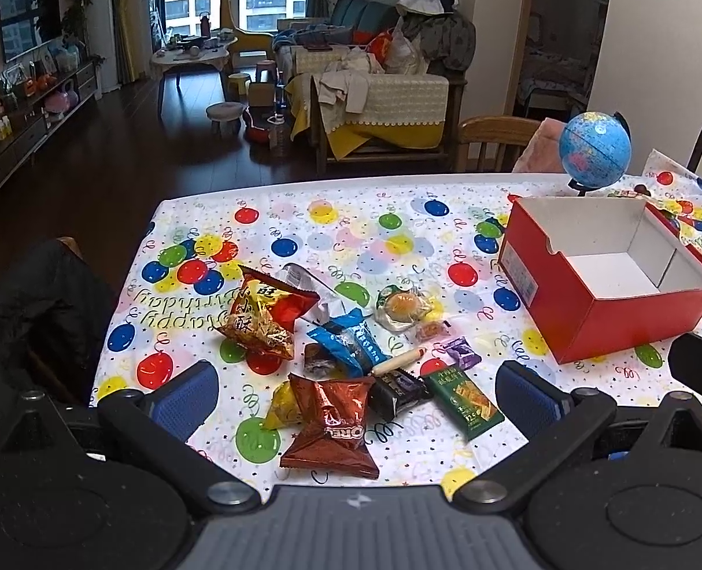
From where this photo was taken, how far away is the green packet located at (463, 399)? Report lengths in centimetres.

I'd estimate 42.7 cm.

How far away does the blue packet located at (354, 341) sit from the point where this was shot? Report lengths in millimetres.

The depth is 448 mm.

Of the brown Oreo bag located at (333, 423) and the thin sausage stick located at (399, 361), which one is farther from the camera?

The thin sausage stick is farther.

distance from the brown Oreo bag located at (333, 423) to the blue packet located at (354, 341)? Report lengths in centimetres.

approx 11.1 cm

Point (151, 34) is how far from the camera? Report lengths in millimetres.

It's about 3917 mm away.

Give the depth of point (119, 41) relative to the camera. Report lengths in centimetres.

Maybe 366.3 cm.

